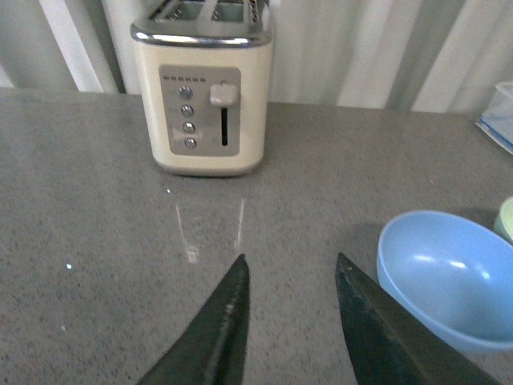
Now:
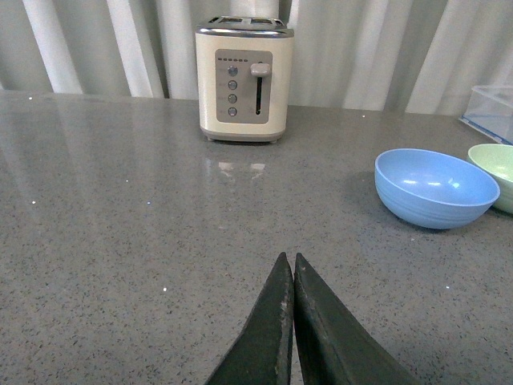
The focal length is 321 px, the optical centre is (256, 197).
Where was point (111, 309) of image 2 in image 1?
out of view
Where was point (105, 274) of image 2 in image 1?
out of view
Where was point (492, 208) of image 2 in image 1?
out of view
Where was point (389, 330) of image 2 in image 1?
out of view
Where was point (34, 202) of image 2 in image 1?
out of view
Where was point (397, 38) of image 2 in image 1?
[408, 21]
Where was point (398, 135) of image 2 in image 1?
[404, 152]
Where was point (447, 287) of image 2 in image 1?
out of view
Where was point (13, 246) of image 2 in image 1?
out of view
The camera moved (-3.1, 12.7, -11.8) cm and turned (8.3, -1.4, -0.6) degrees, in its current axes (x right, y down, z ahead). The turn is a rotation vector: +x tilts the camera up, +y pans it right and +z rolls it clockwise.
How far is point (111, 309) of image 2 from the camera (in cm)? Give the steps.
Match in image 1: out of view, so can't triangulate
Depth ~ 26.0 cm
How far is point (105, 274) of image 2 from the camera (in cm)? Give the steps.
Match in image 1: out of view, so can't triangulate
Depth ~ 29.1 cm
